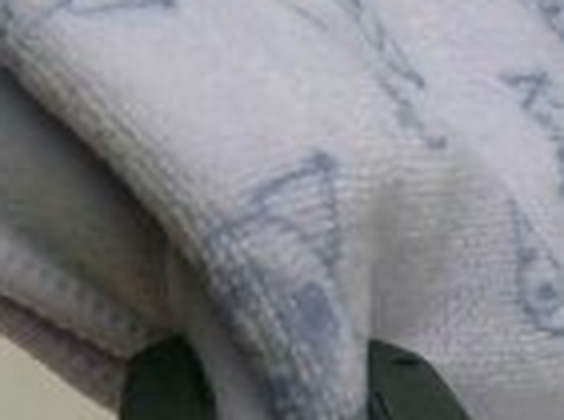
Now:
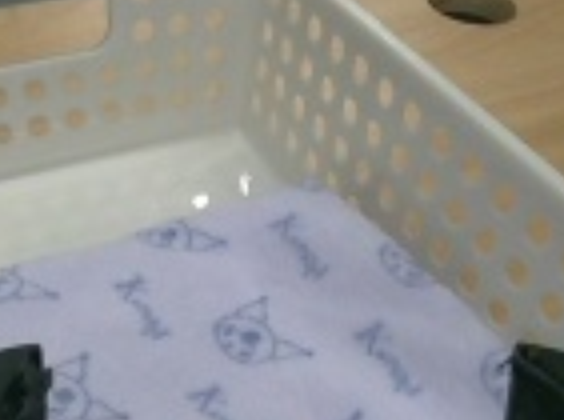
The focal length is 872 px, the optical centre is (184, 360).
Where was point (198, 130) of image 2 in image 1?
hidden
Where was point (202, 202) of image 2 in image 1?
hidden
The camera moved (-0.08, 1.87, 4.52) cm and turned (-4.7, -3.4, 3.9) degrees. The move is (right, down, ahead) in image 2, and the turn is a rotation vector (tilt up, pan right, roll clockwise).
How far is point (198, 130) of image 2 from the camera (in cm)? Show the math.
In image 1: hidden, so can't triangulate
Depth ≈ 36.8 cm
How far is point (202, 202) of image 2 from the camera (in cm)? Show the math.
In image 1: hidden, so can't triangulate
Depth ≈ 34.5 cm
